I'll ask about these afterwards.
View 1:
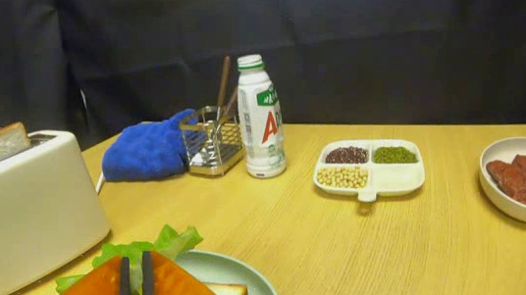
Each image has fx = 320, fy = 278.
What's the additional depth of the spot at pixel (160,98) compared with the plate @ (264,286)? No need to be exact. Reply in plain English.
The spot at pixel (160,98) is farther from the camera than the plate @ (264,286) by 62 cm.
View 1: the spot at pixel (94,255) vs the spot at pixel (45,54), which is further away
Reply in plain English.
Of the two, the spot at pixel (94,255) and the spot at pixel (45,54), the farther is the spot at pixel (45,54).
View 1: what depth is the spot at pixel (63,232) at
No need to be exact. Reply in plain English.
Judging by eye, the spot at pixel (63,232) is 30 cm from the camera.
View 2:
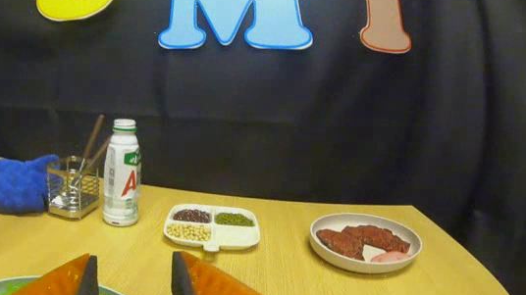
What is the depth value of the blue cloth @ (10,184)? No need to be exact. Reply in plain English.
In camera coordinates, the blue cloth @ (10,184) has a depth of 41 cm.
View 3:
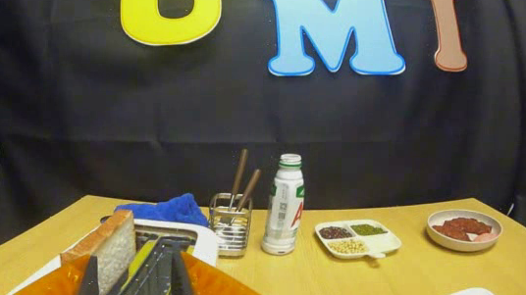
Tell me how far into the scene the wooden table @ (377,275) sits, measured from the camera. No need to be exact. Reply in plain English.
Seen from the camera, the wooden table @ (377,275) lies at a depth of 48 cm.
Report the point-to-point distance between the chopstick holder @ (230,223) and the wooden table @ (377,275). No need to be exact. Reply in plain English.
The Euclidean distance from the chopstick holder @ (230,223) to the wooden table @ (377,275) measures 29 cm.
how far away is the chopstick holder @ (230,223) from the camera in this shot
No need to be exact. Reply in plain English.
Along the camera's viewing axis, the chopstick holder @ (230,223) is 57 cm out.
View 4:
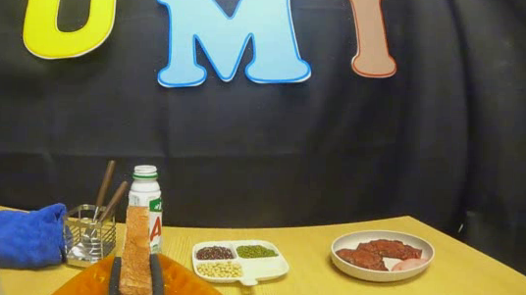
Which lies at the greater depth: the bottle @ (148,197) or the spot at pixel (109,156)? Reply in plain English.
Looking at the bottle @ (148,197) and the spot at pixel (109,156), the one further back is the spot at pixel (109,156).
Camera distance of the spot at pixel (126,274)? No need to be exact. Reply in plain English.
Seen from the camera, the spot at pixel (126,274) lies at a depth of 11 cm.
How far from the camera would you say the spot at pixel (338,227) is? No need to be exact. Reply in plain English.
The camera sees the spot at pixel (338,227) at a depth of 73 cm.
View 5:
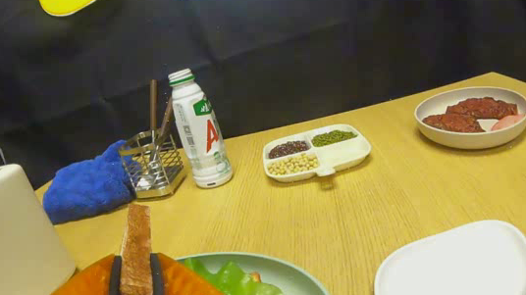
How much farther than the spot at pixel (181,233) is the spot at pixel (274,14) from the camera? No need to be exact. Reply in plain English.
With the spot at pixel (181,233) set to zero depth, the spot at pixel (274,14) sits at 25 cm.
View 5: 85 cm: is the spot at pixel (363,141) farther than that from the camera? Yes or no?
no
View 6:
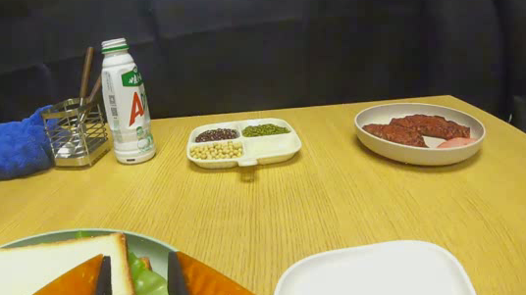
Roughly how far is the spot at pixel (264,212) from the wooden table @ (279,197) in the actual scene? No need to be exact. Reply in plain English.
The spot at pixel (264,212) and the wooden table @ (279,197) are 3 cm apart.
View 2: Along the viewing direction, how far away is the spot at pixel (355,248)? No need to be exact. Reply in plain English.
The estimated depth of the spot at pixel (355,248) from the camera is 48 cm.
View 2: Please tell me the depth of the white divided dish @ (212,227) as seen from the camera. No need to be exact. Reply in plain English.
From where the picture was taken, the white divided dish @ (212,227) is about 52 cm away.
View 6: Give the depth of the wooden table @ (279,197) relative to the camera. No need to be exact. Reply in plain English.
The wooden table @ (279,197) has a depth from the camera of 34 cm.
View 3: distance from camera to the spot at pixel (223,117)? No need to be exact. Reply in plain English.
The spot at pixel (223,117) is at a depth of 77 cm.
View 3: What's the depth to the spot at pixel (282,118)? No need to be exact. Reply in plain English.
Relative to the camera, the spot at pixel (282,118) sits at a depth of 78 cm.
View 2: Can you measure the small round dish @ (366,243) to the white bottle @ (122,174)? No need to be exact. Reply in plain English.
A string stretched from the small round dish @ (366,243) to the white bottle @ (122,174) would measure 43 cm.
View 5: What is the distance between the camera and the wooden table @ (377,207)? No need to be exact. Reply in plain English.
From where the picture was taken, the wooden table @ (377,207) is about 34 cm away.
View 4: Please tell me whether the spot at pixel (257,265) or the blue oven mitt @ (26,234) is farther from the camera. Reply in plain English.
As for the spot at pixel (257,265) and the blue oven mitt @ (26,234), the farther away is the spot at pixel (257,265).
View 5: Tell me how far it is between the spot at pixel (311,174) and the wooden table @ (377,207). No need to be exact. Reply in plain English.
The wooden table @ (377,207) lies at a distance from the spot at pixel (311,174) of about 13 cm.
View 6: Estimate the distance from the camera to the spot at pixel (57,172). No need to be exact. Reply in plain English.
The z-distance from the camera to the spot at pixel (57,172) is 41 cm.
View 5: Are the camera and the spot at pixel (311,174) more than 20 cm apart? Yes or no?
yes
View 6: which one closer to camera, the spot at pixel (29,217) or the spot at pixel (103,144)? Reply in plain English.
Between the spot at pixel (29,217) and the spot at pixel (103,144), the one more in the foreground is the spot at pixel (29,217).
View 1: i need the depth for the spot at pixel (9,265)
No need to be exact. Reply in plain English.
From the lens, the spot at pixel (9,265) is about 24 cm away.
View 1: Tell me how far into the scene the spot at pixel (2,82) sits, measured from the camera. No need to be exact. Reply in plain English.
The distance from the camera to the spot at pixel (2,82) is 78 cm.
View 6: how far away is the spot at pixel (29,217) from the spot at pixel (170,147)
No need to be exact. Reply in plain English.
The real-world distance between the spot at pixel (170,147) and the spot at pixel (29,217) is approximately 27 cm.
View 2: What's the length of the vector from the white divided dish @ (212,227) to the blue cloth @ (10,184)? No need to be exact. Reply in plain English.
Going straight from the white divided dish @ (212,227) to the blue cloth @ (10,184) covers 36 cm.
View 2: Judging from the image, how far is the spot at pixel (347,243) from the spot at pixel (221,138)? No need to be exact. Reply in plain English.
The distance from the spot at pixel (347,243) to the spot at pixel (221,138) is 39 cm.
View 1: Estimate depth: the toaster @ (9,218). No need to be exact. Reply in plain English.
The depth at the toaster @ (9,218) is 24 cm.
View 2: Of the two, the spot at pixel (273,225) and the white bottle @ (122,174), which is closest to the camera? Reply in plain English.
Between the spot at pixel (273,225) and the white bottle @ (122,174), the lens is nearest to the white bottle @ (122,174).
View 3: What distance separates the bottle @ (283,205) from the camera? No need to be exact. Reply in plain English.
From where the picture was taken, the bottle @ (283,205) is about 54 cm away.
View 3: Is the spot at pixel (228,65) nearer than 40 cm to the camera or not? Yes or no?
no
